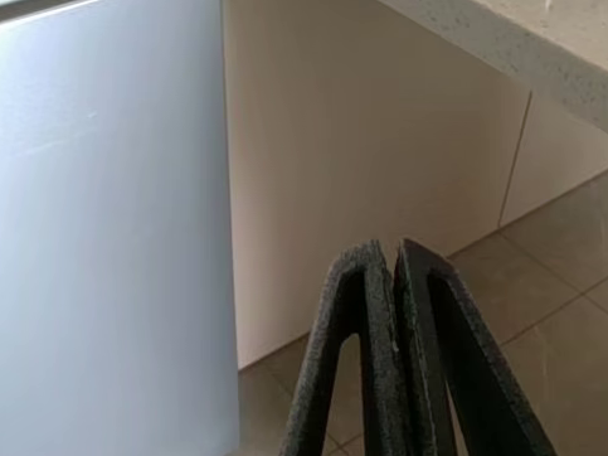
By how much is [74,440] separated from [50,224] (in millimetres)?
324

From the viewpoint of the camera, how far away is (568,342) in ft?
4.721

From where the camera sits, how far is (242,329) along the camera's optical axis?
122.8cm

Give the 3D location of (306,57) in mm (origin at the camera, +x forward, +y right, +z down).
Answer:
(996, 2, -202)

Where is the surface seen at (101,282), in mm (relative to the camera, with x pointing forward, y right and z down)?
(876, -217, 59)

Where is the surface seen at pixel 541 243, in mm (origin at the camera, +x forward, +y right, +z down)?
(1637, 475, 33)

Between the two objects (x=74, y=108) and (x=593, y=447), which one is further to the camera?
(x=593, y=447)

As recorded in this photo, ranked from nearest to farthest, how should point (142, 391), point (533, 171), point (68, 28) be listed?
point (68, 28)
point (142, 391)
point (533, 171)

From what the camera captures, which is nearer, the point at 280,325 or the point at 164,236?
the point at 164,236

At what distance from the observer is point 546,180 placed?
60.58 inches

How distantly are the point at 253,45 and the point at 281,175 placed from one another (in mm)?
202

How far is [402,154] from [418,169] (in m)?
0.057

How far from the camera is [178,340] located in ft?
3.304

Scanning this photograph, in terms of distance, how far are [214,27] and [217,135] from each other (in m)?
0.120

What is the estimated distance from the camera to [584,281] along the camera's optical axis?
155.7cm

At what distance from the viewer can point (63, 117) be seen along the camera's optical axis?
74.6cm

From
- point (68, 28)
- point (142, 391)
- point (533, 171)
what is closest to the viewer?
point (68, 28)

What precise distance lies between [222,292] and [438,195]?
0.480 meters

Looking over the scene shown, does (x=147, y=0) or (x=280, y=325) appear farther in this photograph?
(x=280, y=325)

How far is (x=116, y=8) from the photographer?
72.2 centimetres

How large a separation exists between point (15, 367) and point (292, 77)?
0.460 m

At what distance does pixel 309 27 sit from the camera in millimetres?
974

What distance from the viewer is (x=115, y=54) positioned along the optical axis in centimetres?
74.4
